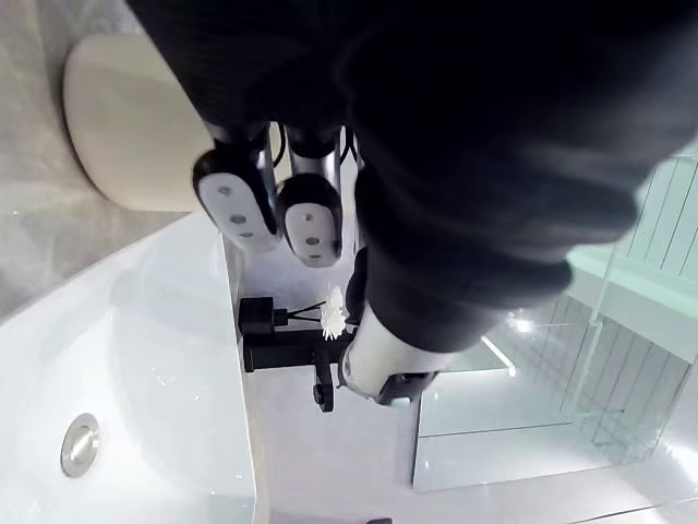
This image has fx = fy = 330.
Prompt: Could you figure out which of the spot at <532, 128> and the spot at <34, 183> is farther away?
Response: spot at <34, 183>

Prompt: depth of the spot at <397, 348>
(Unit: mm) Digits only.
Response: 80

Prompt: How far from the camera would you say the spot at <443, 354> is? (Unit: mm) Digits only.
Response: 78

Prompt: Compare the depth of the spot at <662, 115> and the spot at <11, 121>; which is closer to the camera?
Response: spot at <662, 115>

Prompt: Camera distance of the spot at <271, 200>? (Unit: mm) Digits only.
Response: 107

